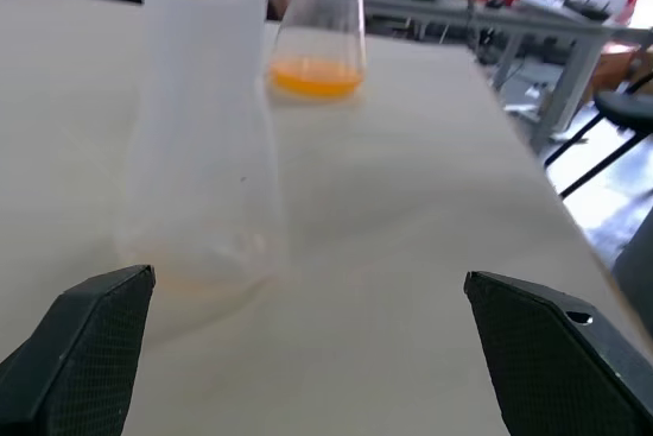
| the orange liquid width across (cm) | 3.3 |
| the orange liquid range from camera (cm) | 43.3 |
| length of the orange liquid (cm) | 8.7 |
